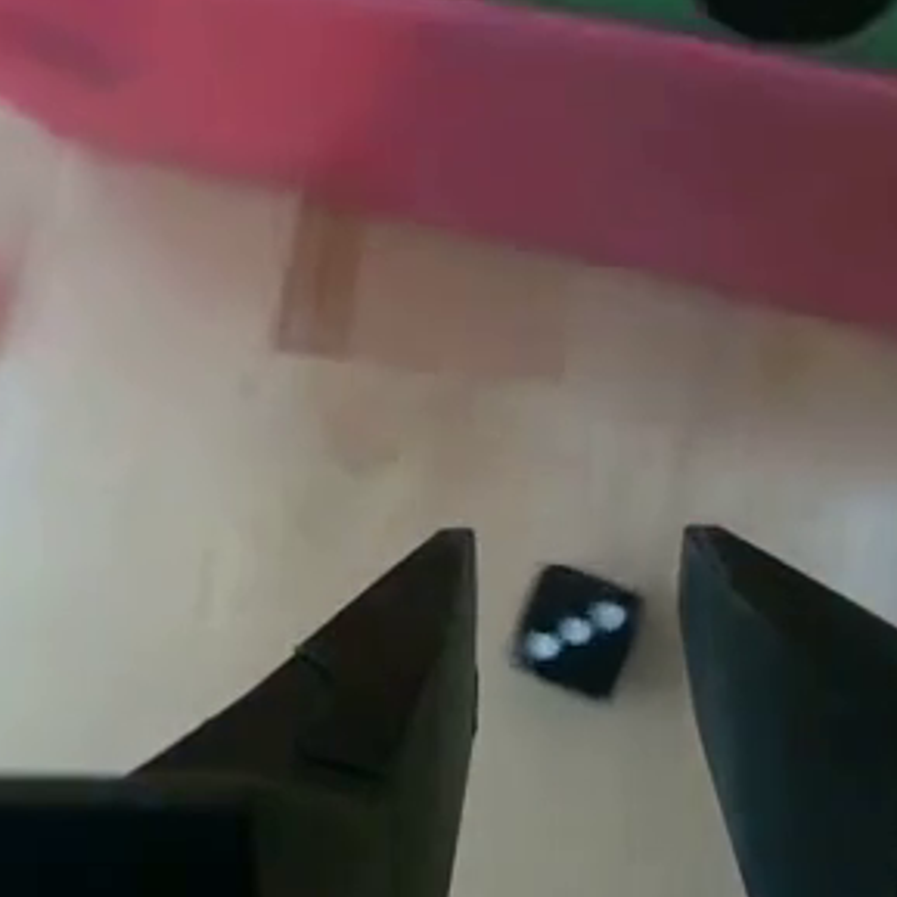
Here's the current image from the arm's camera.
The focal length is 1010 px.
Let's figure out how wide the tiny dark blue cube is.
1.3 cm

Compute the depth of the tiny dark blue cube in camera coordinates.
11.9 cm

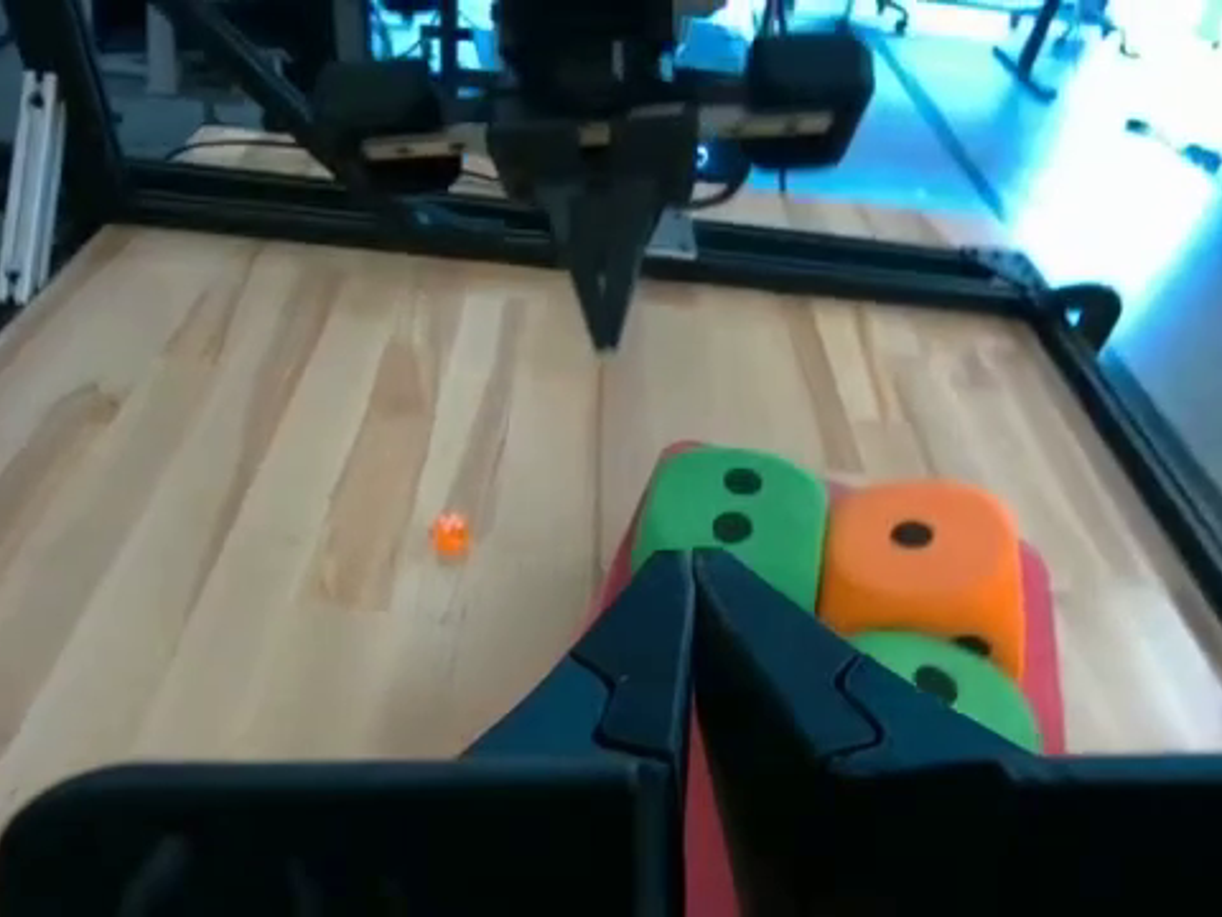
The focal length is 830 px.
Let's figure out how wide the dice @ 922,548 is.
7.6 cm

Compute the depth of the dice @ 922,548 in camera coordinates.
34.1 cm

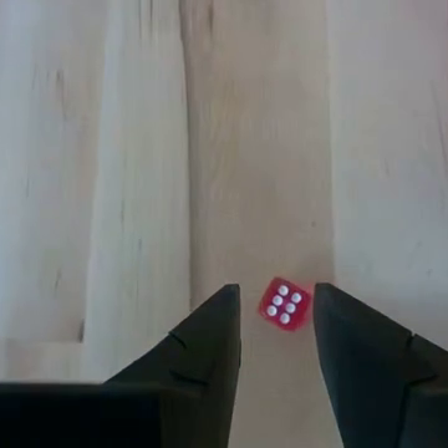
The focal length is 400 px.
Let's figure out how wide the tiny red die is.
1.5 cm

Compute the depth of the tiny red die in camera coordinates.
12.7 cm

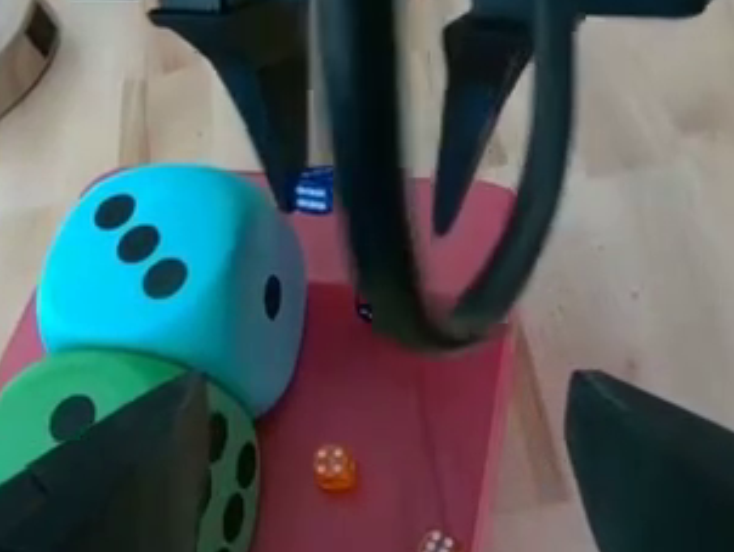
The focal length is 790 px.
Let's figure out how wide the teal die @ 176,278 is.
10.1 cm

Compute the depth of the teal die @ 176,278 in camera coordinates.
27.5 cm

